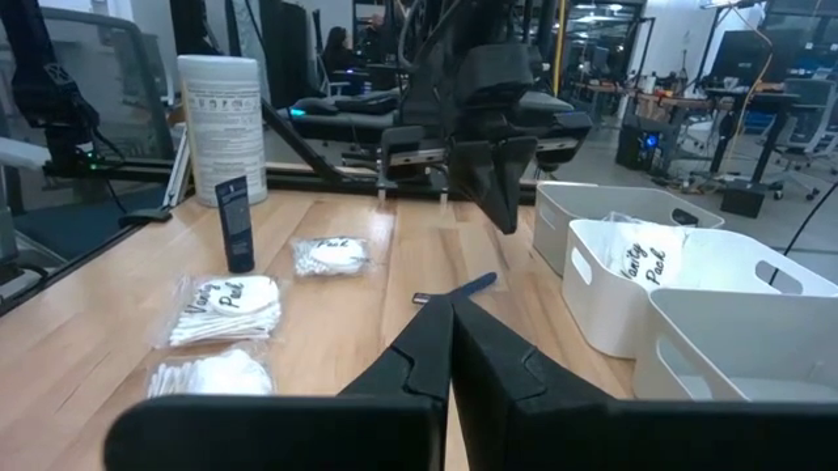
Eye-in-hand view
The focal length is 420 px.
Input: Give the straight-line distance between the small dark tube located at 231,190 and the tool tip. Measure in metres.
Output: approx 0.385 metres
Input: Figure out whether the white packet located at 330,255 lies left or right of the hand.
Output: The white packet located at 330,255? left.
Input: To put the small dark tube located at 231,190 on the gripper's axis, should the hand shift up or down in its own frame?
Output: Move the gripper down.
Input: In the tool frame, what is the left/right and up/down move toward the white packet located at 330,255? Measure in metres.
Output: It's 0.105 metres left and 0.128 metres down.
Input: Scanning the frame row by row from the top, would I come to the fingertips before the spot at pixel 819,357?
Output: Yes.
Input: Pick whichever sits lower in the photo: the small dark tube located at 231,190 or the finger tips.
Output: In the photo, the finger tips appear lower than the small dark tube located at 231,190.
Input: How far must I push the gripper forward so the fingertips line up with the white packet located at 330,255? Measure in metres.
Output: That'd be 0.338 metres.
